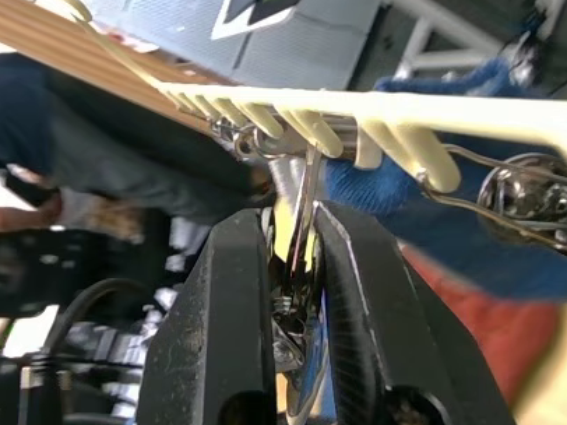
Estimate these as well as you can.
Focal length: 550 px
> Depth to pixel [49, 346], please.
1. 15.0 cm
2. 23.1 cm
2
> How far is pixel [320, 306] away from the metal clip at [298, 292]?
0.5 cm
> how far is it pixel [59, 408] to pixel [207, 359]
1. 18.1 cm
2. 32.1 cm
1
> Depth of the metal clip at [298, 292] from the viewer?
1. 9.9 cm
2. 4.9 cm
1
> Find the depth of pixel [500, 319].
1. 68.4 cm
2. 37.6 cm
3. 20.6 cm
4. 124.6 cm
2
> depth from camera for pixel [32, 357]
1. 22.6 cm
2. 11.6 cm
1
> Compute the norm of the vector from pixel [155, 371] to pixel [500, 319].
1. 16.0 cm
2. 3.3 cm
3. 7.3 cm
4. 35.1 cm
4
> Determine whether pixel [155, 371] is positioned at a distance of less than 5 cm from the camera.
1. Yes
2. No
2
